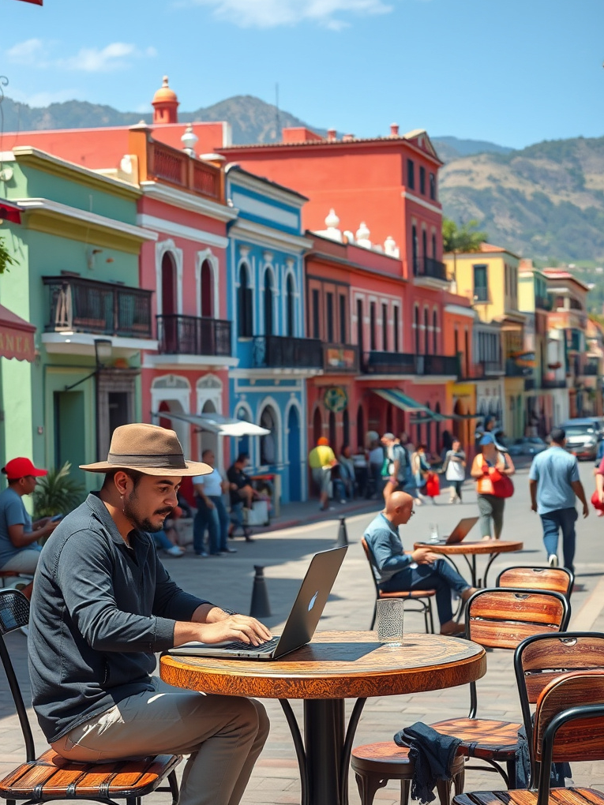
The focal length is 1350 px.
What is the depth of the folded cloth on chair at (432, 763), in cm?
519.9
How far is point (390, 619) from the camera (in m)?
5.29
